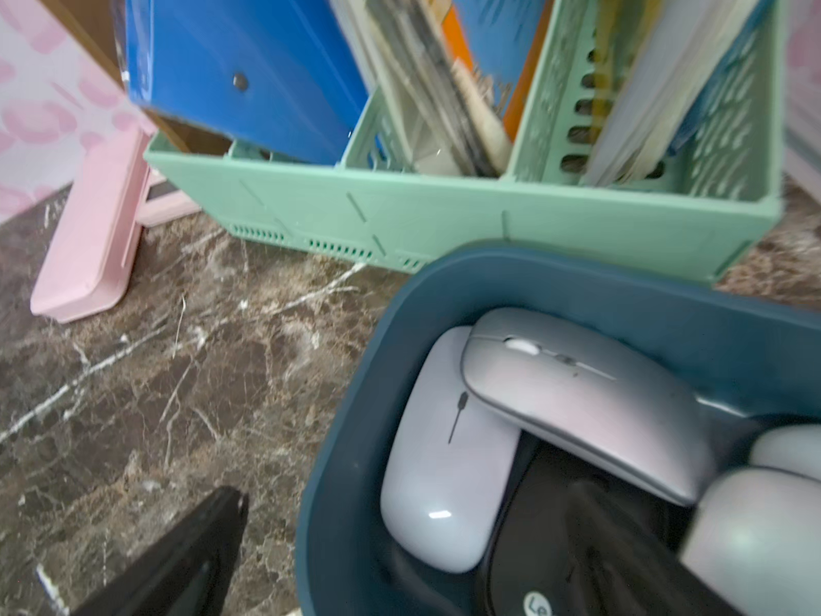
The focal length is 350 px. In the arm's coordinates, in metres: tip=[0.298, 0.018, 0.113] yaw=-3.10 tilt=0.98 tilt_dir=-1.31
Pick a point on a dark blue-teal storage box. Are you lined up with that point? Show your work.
Dark blue-teal storage box: pixel (353, 427)
Where the gripper would land if it went straight down: (453, 504)
Error right in the image ≈ -0.037 m
Error up in the image ≈ 0.029 m
Image right, in the arm's axes = (cos(yaw), sin(yaw)) = (cos(-3.10), sin(-3.10)) = (-0.999, -0.042)
Image up, in the arm's axes = (-sin(yaw), cos(yaw)) = (0.042, -0.999)
Move = error right * image right + error up * image up = -0.037 * (-0.999, -0.042) + 0.029 * (0.042, -0.999) = (0.038, -0.027) m
Goal = tip + move = (0.298, 0.018) + (0.038, -0.027) = (0.336, -0.009) m
Distance to move = sqrt(0.038^2 + (-0.027)^2) = 0.047 m
Lined up (within 0.02 m)? 0.047 >= 0.02, so no
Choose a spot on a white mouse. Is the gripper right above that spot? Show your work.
White mouse: pixel (443, 452)
Where the gripper would land if it went straight down: (453, 504)
Error right in the image ≈ -0.003 m
Error up in the image ≈ 0.021 m
Image right, in the arm's axes = (cos(yaw), sin(yaw)) = (cos(-3.10), sin(-3.10)) = (-0.999, -0.042)
Image up, in the arm's axes = (-sin(yaw), cos(yaw)) = (0.042, -0.999)
Move = error right * image right + error up * image up = -0.003 * (-0.999, -0.042) + 0.021 * (0.042, -0.999) = (0.004, -0.021) m
Goal = tip + move = (0.298, 0.018) + (0.004, -0.021) = (0.302, -0.003) m
Distance to move = sqrt(0.004^2 + (-0.021)^2) = 0.021 m
Lined up (within 0.02 m)? 0.021 >= 0.02, so no
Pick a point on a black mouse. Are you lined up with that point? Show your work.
Black mouse: pixel (539, 538)
Where the gripper would land if it went straight down: (453, 504)
Error right in the image ≈ 0.036 m
Error up in the image ≈ -0.011 m
Image right, in the arm's axes = (cos(yaw), sin(yaw)) = (cos(-3.10), sin(-3.10)) = (-0.999, -0.042)
Image up, in the arm's axes = (-sin(yaw), cos(yaw)) = (0.042, -0.999)
Move = error right * image right + error up * image up = 0.036 * (-0.999, -0.042) + (-0.011) * (0.042, -0.999) = (-0.036, 0.009) m
Goal = tip + move = (0.298, 0.018) + (-0.036, 0.009) = (0.262, 0.027) m
Distance to move = sqrt((-0.036)^2 + 0.009^2) = 0.037 m
Lined up (within 0.02 m)? 0.037 >= 0.02, so no
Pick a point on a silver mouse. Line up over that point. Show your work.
Silver mouse: pixel (582, 393)
Where the gripper would land if it went straight down: (453, 504)
Error right in the image ≈ 0.061 m
Error up in the image ≈ 0.039 m
Image right, in the arm's axes = (cos(yaw), sin(yaw)) = (cos(-3.10), sin(-3.10)) = (-0.999, -0.042)
Image up, in the arm's axes = (-sin(yaw), cos(yaw)) = (0.042, -0.999)
Move = error right * image right + error up * image up = 0.061 * (-0.999, -0.042) + 0.039 * (0.042, -0.999) = (-0.059, -0.042) m
Goal = tip + move = (0.298, 0.018) + (-0.059, -0.042) = (0.239, -0.024) m
Distance to move = sqrt((-0.059)^2 + (-0.042)^2) = 0.072 m
Lined up already (within 0.02 m)? 0.072 >= 0.02, so no
